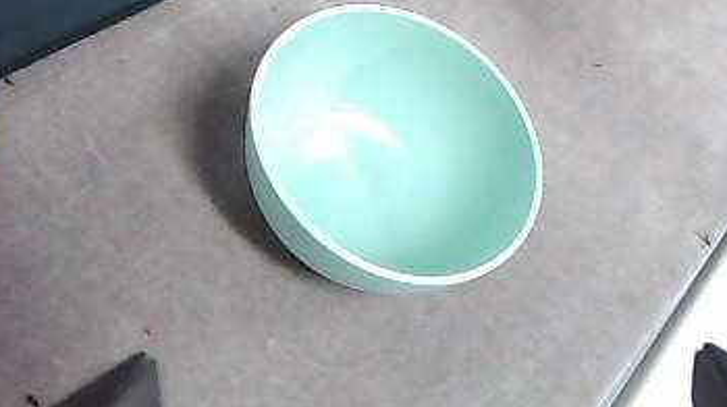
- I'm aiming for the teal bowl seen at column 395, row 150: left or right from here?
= left
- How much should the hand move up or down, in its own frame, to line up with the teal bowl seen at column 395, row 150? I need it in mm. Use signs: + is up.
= -76
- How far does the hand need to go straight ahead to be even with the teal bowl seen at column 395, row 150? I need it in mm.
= 287
